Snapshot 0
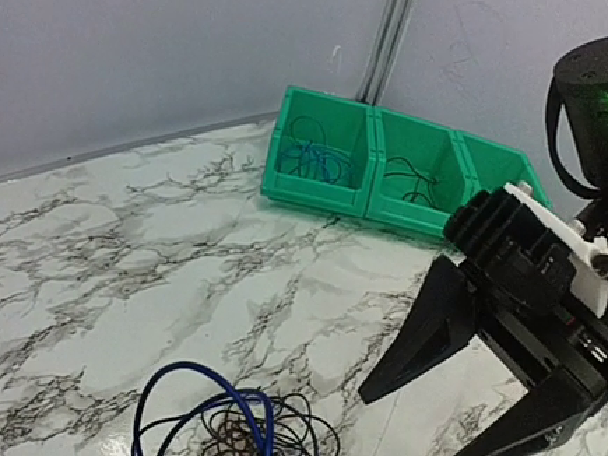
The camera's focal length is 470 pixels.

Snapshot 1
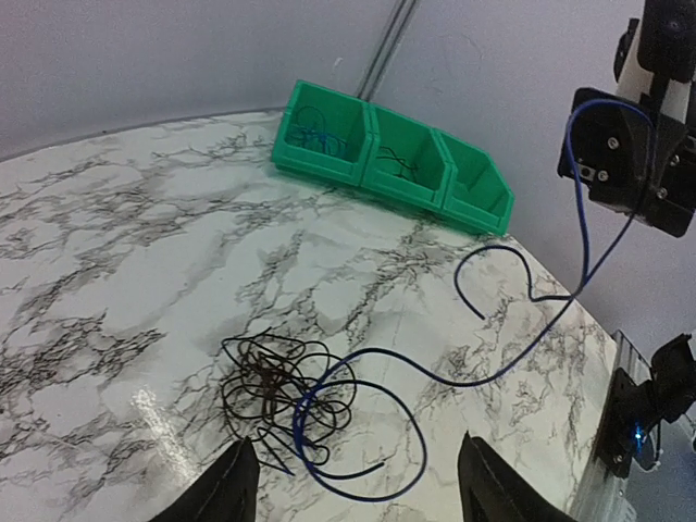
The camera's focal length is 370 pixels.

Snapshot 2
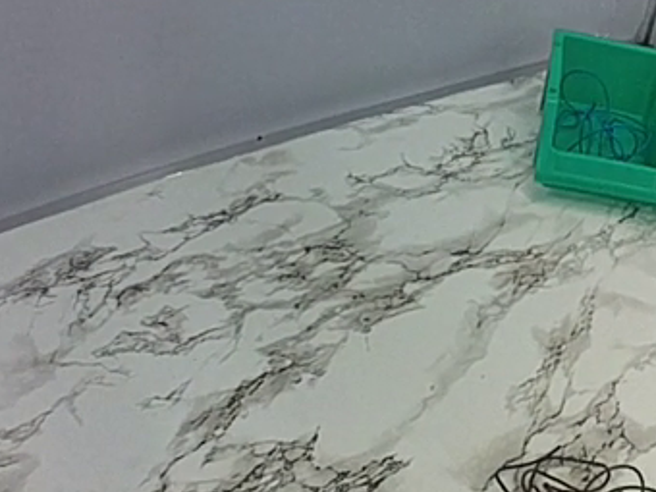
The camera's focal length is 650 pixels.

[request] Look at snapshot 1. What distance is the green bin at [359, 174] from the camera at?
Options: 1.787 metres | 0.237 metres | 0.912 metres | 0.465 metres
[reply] 0.465 metres
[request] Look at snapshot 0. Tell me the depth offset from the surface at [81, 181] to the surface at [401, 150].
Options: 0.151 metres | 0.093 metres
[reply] 0.151 metres
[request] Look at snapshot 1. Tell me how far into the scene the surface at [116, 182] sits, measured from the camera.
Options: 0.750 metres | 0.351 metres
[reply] 0.351 metres
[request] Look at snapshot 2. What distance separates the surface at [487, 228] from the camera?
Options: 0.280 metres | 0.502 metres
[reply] 0.502 metres
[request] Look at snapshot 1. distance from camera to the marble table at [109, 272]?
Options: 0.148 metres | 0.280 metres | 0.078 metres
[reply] 0.280 metres
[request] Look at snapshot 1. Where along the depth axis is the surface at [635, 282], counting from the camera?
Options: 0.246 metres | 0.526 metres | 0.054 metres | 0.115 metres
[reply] 0.526 metres
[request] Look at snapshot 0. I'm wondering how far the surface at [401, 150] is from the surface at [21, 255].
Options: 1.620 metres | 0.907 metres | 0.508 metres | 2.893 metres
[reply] 0.508 metres
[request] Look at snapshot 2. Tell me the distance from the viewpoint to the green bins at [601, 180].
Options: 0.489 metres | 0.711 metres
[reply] 0.489 metres
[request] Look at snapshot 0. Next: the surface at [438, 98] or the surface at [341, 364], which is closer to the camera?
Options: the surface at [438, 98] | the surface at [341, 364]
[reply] the surface at [341, 364]
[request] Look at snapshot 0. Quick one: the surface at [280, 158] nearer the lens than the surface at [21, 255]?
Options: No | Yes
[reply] No
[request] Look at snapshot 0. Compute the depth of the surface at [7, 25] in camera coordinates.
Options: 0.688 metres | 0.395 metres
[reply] 0.395 metres
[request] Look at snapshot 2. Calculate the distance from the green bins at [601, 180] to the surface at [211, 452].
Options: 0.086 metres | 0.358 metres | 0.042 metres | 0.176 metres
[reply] 0.358 metres
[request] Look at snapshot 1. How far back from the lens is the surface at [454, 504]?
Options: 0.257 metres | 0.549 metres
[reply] 0.257 metres
